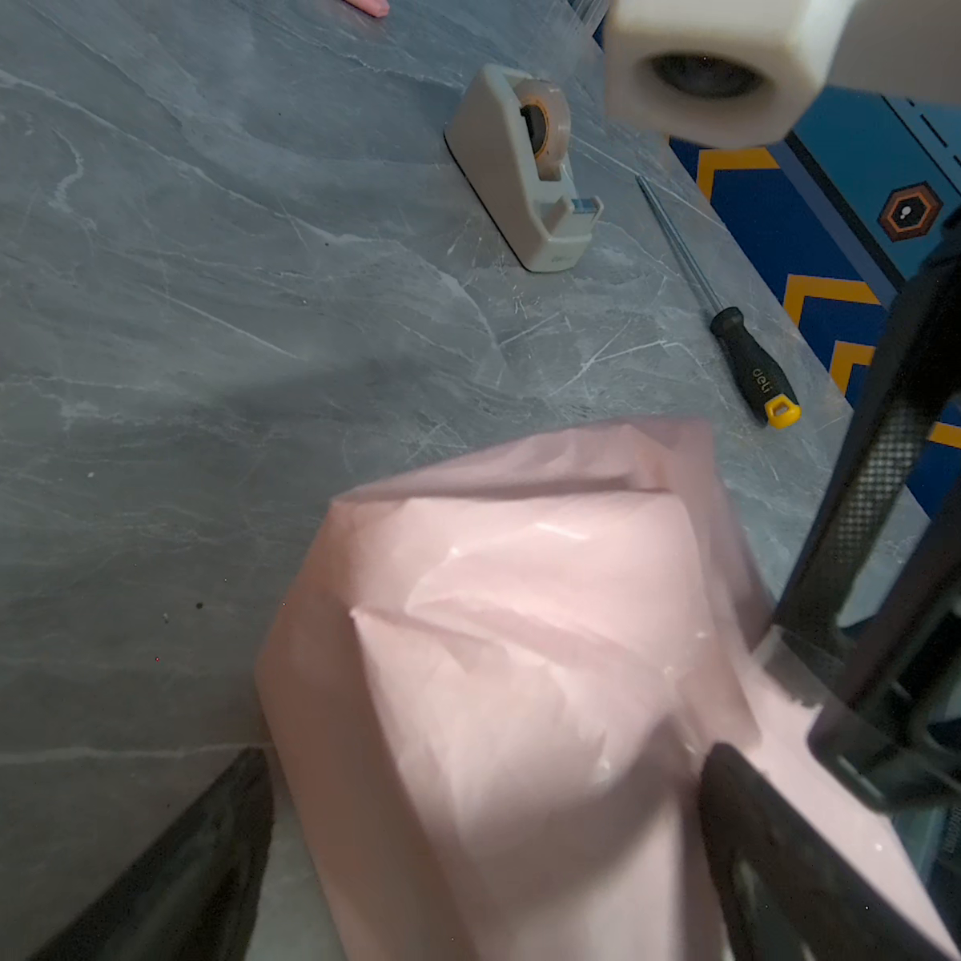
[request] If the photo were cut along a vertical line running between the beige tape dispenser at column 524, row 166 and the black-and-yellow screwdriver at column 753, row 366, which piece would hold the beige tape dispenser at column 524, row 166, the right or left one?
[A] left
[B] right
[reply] A
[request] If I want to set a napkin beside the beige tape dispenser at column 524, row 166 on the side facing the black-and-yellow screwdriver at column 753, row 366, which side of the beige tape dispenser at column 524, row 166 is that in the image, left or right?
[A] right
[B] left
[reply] A
